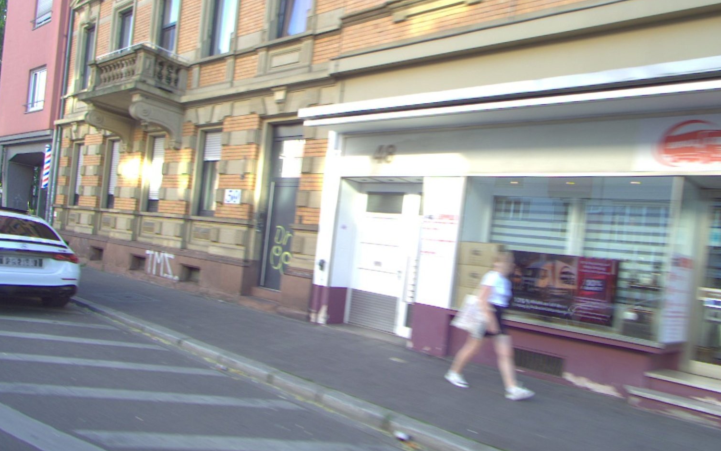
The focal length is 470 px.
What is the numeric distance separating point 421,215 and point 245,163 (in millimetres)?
4229

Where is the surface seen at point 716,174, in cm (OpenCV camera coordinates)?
(382, -53, 494)

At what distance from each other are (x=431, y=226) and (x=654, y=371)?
11.2 ft

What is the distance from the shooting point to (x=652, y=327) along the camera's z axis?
5.21m

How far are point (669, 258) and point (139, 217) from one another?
40.6 ft

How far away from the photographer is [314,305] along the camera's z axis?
8503mm

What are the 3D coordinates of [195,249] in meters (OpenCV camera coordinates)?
(-3.86, 0.54, 11.36)

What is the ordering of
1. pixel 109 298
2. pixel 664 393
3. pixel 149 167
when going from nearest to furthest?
pixel 664 393, pixel 109 298, pixel 149 167

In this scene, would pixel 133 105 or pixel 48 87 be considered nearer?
pixel 133 105

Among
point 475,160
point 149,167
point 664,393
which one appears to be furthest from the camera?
point 149,167

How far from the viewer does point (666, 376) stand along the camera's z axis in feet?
17.4

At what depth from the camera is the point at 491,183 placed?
23.5 ft

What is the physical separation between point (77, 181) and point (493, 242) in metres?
14.6

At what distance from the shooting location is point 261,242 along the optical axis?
10.1 metres

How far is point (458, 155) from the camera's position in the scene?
700cm

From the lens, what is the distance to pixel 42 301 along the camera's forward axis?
8.57 metres

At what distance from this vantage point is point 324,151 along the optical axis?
882 centimetres

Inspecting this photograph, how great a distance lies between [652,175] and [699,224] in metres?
1.03

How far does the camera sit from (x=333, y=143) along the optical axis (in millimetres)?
8666

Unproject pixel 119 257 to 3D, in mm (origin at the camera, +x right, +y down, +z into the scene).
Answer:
(-6555, 849, 13282)

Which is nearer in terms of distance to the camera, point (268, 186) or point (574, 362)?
point (574, 362)

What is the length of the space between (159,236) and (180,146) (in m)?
2.26

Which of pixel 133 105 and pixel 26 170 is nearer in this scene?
pixel 133 105
